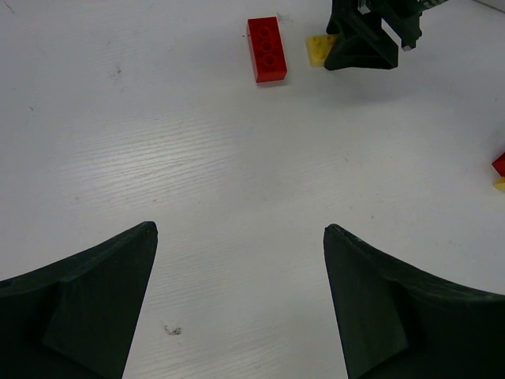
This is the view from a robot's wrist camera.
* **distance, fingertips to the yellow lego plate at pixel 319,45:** 27.7cm.
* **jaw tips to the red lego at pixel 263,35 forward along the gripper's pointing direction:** 25.7cm.
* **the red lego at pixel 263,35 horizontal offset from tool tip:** Right by 2.0cm.
